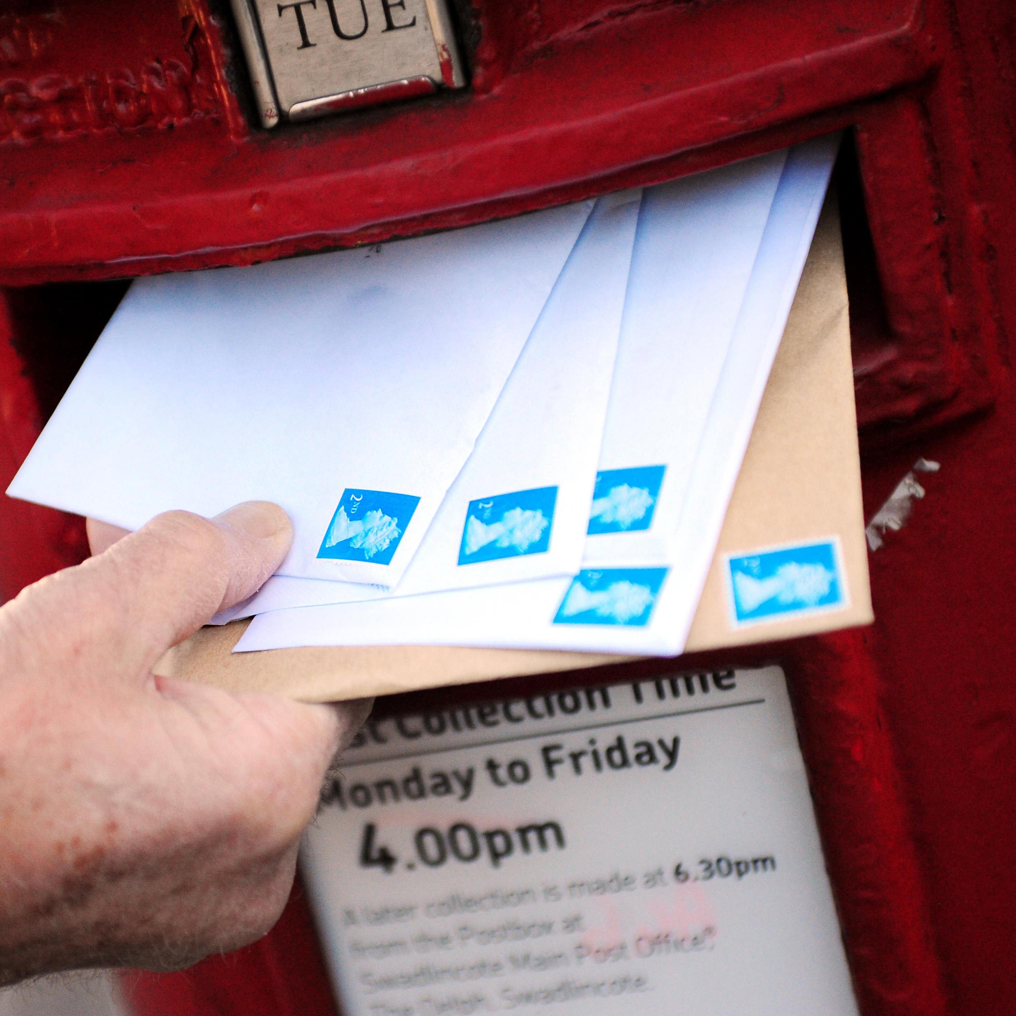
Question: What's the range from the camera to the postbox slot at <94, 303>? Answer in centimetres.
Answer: Around 52.9 cm

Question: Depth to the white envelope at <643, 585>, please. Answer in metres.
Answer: Around 0.415 m

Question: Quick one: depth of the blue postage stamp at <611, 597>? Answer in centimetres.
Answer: Around 41.6 cm

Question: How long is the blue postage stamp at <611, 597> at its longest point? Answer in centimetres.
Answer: Around 2.2 cm

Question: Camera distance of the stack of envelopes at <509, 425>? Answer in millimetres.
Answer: Around 454 mm

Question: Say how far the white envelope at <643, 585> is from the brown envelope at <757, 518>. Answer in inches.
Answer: Around 1.1 in

